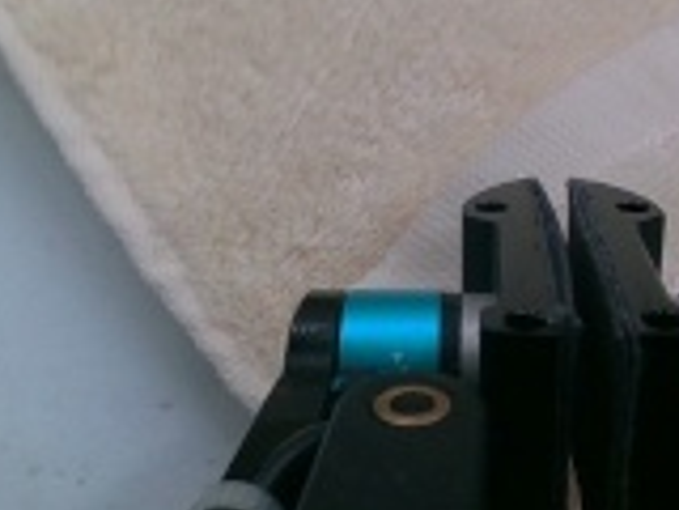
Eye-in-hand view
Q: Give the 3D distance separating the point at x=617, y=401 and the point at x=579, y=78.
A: Taking depth into account, the point at x=617, y=401 and the point at x=579, y=78 are 9.9 centimetres apart.
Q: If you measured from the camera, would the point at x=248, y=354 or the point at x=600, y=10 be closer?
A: Weighing the point at x=248, y=354 against the point at x=600, y=10 for camera distance, the nearer is the point at x=248, y=354.
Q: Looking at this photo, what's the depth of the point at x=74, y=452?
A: The point at x=74, y=452 has a depth from the camera of 13.7 centimetres.
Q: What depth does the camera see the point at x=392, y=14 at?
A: The distance from the camera to the point at x=392, y=14 is 17.2 centimetres.
